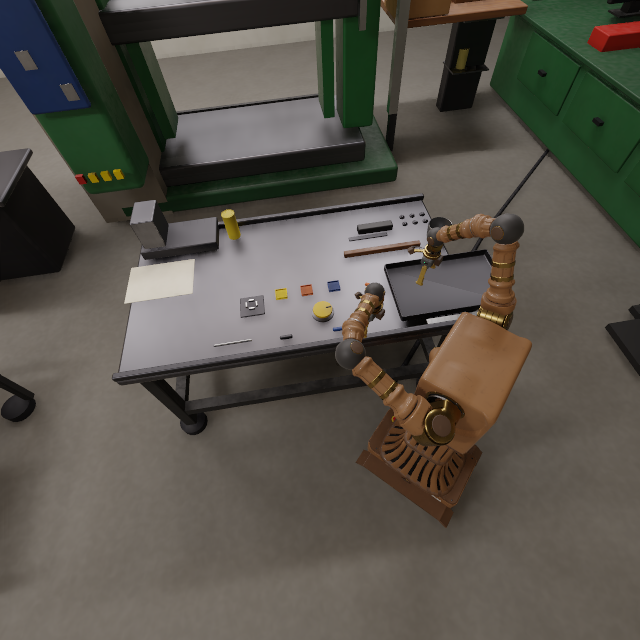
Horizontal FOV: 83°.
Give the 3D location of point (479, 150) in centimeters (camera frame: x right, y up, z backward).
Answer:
(170.0, 180.7, -385.6)

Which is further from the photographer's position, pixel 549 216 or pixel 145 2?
pixel 549 216

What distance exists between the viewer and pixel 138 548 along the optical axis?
1.955 metres

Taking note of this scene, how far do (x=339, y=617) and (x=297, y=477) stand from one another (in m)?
0.673

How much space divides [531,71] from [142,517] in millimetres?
5154

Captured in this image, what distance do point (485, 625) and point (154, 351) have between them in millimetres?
2021

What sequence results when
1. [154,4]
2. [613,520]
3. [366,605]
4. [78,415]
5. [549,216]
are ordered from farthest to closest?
1. [549,216]
2. [154,4]
3. [78,415]
4. [613,520]
5. [366,605]

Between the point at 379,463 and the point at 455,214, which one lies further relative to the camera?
the point at 455,214

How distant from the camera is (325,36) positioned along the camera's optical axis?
2895 millimetres

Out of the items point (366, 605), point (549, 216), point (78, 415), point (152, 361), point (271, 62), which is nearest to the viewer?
point (152, 361)

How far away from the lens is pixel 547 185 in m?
3.476

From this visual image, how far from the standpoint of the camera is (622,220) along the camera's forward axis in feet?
9.825

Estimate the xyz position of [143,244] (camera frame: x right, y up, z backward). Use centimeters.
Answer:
(-95.6, 40.9, -195.9)

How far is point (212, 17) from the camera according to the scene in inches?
104.23

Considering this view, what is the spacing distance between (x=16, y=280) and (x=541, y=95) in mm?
5252

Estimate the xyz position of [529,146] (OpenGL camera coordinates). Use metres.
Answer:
(2.230, 1.847, -3.850)

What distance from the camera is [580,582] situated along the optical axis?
1.777 metres

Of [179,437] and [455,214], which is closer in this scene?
[179,437]

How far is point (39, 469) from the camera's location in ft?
7.275

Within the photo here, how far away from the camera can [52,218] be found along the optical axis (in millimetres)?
3138

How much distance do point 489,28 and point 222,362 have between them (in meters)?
4.362

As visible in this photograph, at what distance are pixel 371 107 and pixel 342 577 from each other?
367.7 cm

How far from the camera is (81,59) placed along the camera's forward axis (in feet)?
7.069
